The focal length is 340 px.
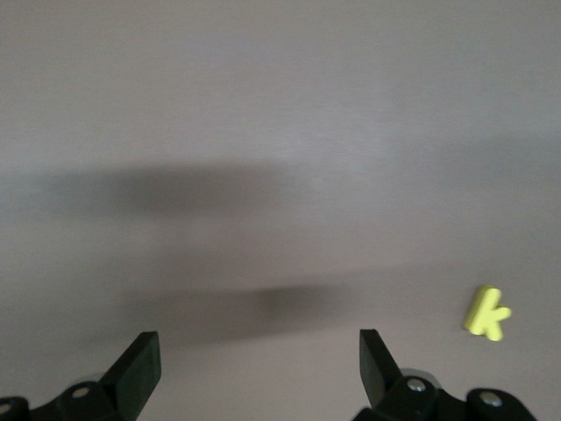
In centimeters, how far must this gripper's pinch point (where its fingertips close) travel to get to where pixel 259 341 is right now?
6.3

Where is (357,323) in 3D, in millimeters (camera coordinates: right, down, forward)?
(50, 74, 225)

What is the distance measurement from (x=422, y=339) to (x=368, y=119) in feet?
0.497

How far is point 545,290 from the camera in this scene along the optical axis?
0.763 ft

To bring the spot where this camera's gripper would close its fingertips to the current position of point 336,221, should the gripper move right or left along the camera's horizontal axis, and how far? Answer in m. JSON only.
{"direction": "right", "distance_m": 0.045}

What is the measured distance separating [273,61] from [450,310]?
198 mm

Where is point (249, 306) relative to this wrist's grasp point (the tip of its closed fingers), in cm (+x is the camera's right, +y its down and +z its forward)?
(-1.0, 0.1, 5.3)

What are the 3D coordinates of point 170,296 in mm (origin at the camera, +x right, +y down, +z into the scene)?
(-70, 53, 212)

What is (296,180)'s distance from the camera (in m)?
0.209

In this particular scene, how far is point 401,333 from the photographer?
0.228 m

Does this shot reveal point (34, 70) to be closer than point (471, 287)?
Yes

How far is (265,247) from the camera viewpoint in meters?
0.213

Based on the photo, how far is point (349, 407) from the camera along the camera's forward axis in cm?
23.3

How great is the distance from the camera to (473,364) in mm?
236

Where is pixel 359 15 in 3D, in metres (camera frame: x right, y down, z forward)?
(0.046, -0.116, 0.198)

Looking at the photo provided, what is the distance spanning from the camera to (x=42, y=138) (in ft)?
0.639

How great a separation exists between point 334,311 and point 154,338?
0.391 ft

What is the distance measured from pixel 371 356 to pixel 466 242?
13.6 centimetres

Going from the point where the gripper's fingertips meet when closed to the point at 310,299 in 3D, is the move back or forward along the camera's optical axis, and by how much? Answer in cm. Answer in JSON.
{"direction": "forward", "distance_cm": 5.6}

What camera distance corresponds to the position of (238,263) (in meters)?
0.213

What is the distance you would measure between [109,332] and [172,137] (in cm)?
12.9

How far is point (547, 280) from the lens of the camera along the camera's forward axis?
23.1 centimetres

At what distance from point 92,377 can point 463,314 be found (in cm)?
24.8

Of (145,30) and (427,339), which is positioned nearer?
(145,30)
